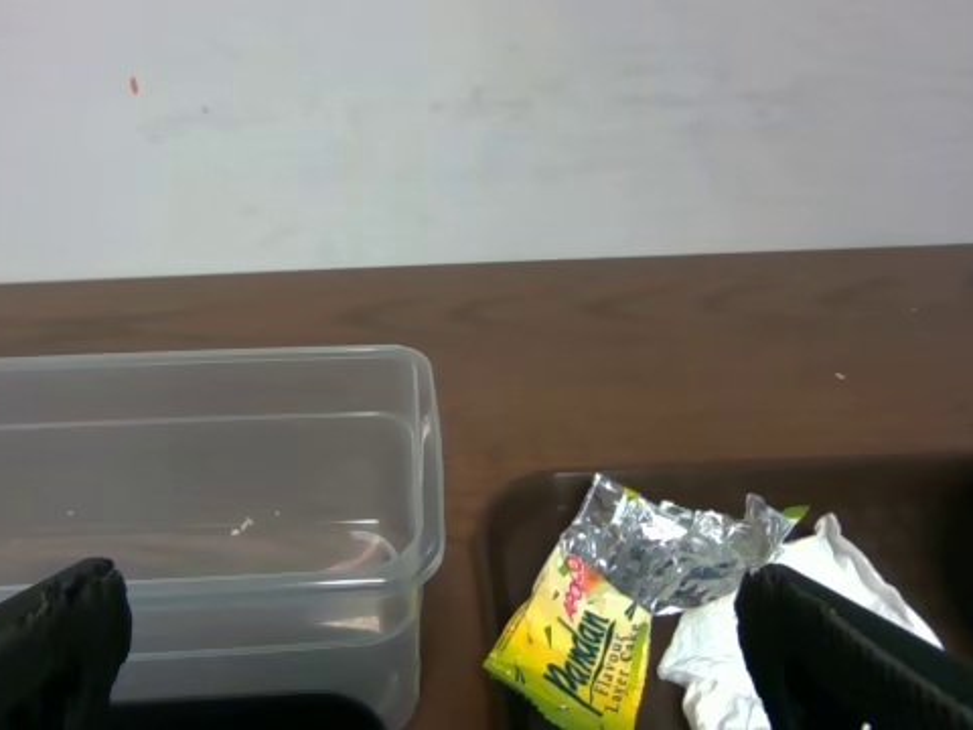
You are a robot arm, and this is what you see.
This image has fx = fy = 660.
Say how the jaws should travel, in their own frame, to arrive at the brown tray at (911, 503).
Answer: The TCP reaches the brown tray at (911, 503) after a tool-frame translation of 24.1 centimeters to the right, 13.4 centimeters down and 19.4 centimeters forward.
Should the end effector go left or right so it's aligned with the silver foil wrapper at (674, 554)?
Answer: From what I can see, right.
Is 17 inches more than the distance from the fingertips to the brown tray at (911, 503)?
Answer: yes
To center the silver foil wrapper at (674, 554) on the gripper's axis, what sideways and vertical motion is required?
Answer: It's 10.7 centimeters to the right and 12.9 centimeters down in the gripper's frame.
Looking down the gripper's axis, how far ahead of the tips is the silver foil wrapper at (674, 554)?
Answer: Roughly 15.3 centimeters ahead of the tips.
